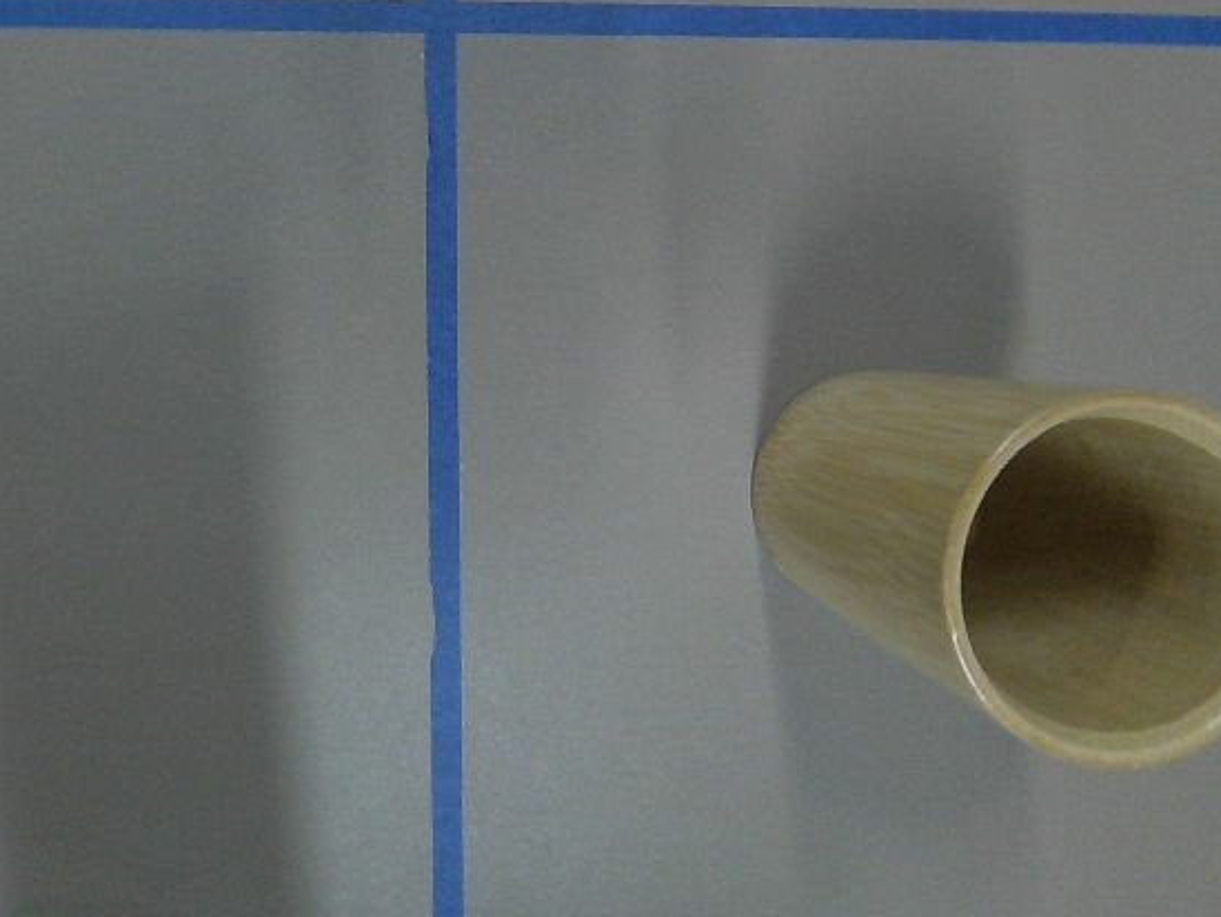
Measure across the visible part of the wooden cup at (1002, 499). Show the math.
Actual span ≈ 7.4 cm
Endpoints: (988, 710), (1011, 383)
Apparent span = sqrt((1011 - 988)^2 + (710 - 383)^2) = 328 px
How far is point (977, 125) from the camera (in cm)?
34.1
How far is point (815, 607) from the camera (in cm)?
34.5
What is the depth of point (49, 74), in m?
0.317
